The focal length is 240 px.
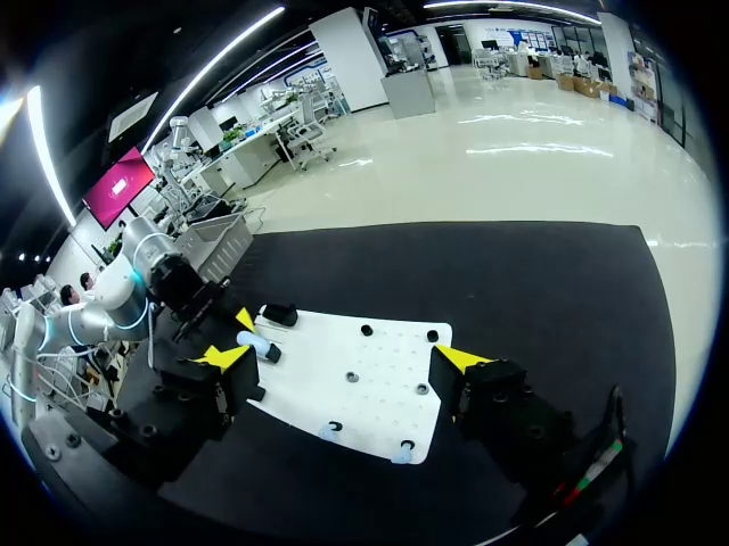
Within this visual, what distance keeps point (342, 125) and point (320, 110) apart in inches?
31.81

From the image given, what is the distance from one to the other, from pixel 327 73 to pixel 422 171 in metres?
4.495

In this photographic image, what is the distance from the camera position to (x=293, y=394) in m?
0.263

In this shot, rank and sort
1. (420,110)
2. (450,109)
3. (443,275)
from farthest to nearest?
1. (420,110)
2. (450,109)
3. (443,275)

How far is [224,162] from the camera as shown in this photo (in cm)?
325.8

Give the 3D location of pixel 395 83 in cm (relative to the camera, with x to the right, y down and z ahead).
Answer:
(70.2, -286.7, 293.7)

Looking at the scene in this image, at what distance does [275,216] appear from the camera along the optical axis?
2.446 meters

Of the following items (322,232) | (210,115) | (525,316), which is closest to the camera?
(525,316)

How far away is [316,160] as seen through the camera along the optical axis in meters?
3.200

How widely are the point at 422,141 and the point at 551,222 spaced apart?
259.3cm

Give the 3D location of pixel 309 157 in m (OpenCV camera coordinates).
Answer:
(-0.620, -1.616, 3.299)

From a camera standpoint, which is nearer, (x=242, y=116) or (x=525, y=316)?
(x=525, y=316)

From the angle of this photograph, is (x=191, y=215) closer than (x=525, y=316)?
No

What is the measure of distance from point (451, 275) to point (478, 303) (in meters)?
0.055

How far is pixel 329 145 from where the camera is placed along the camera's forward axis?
347.2 centimetres

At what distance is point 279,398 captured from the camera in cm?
26.5

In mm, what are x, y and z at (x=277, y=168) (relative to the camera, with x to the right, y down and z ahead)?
(-1238, -1637, 3700)

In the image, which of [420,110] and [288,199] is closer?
[288,199]

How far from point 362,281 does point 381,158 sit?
245.3 cm

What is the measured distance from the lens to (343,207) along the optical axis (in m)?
2.033

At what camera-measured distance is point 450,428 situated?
0.180 metres

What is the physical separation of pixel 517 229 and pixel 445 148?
2273 mm

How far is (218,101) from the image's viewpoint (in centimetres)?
448.3
